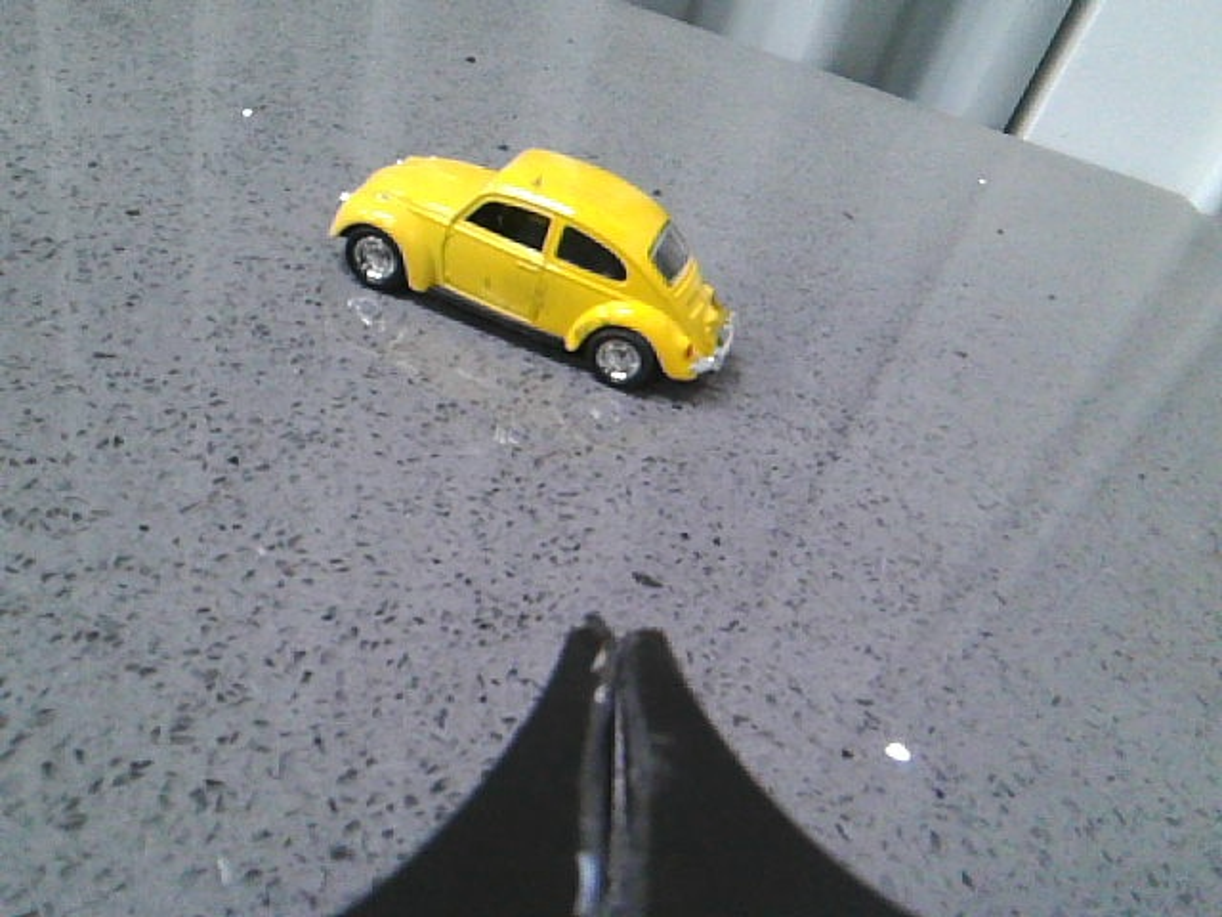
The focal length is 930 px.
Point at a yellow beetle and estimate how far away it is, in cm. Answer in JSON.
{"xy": [548, 239], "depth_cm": 23.5}
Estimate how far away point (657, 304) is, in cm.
23.6
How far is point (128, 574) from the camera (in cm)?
16.1
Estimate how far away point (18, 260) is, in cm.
21.8
